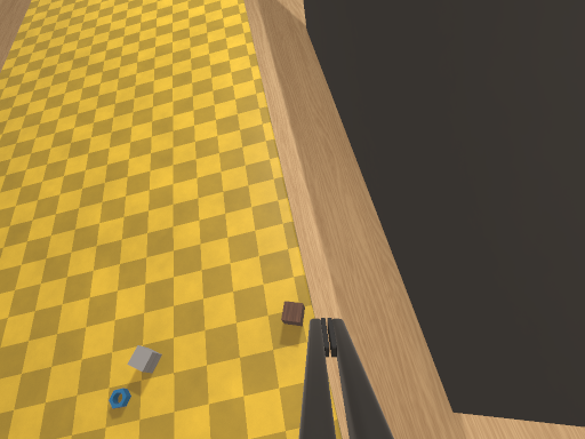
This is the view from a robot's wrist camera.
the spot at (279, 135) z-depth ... 156 cm
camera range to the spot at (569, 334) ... 39 cm
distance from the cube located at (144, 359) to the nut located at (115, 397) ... 6 cm
